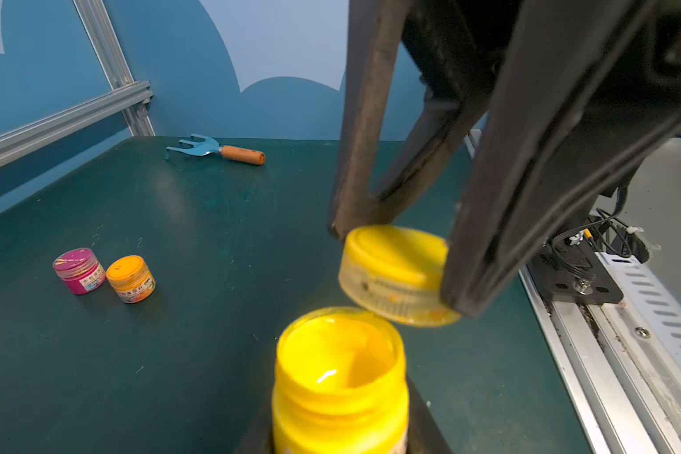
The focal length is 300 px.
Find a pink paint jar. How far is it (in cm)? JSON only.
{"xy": [77, 267], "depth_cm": 29.0}
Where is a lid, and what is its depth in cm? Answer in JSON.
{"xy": [393, 259], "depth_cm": 7.7}
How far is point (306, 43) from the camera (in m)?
0.523
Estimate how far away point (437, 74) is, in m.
0.107
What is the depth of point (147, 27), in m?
0.549
